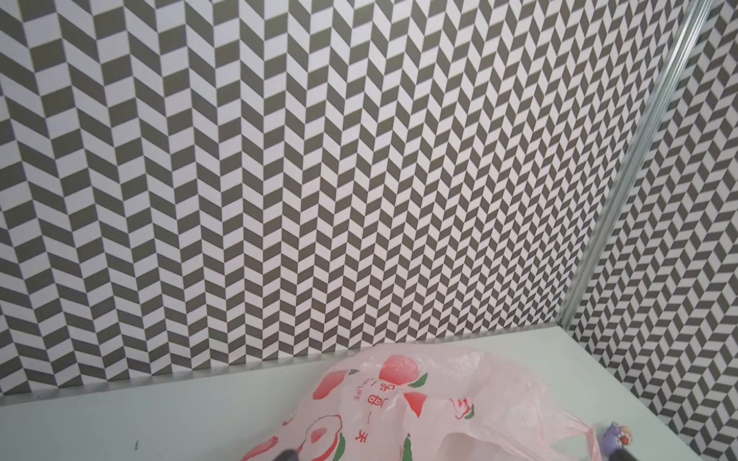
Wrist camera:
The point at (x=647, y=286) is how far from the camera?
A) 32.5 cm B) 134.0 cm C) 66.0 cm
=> C) 66.0 cm
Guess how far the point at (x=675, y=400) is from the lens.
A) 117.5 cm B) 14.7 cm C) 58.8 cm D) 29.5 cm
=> C) 58.8 cm
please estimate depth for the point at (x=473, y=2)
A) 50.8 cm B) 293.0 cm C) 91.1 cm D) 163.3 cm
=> A) 50.8 cm
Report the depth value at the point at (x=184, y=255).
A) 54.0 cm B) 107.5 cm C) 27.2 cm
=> A) 54.0 cm
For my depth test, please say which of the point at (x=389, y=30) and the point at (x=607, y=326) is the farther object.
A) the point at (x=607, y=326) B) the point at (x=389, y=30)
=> A) the point at (x=607, y=326)
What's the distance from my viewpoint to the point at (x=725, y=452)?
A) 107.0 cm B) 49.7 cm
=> B) 49.7 cm
